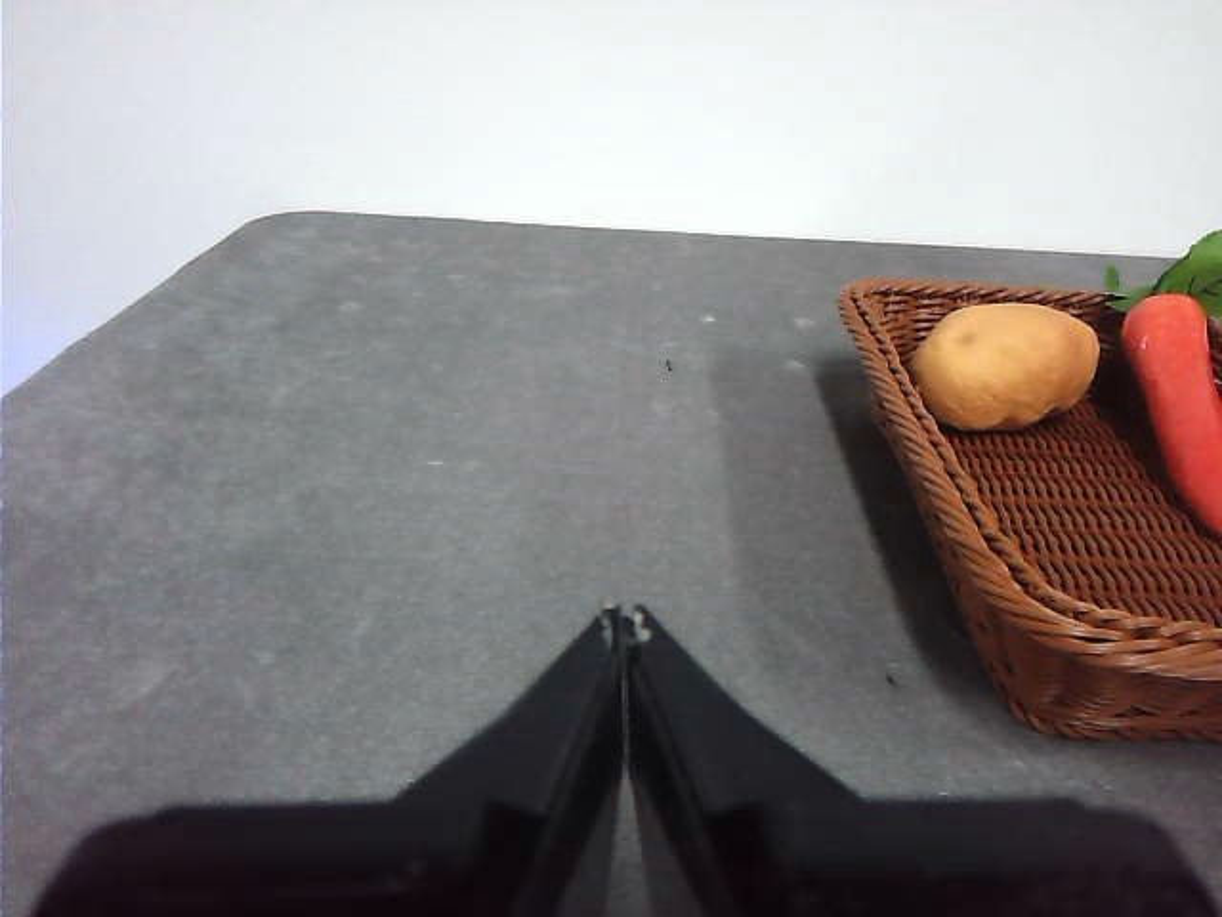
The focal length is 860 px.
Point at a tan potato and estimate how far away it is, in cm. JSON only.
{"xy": [1003, 363], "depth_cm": 39.7}
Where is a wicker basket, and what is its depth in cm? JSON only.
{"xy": [1083, 574], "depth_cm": 33.1}
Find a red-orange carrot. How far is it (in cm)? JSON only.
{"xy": [1165, 333], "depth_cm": 41.6}
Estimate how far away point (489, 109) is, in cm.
68.0
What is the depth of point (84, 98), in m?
0.67
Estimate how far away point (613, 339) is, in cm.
52.4
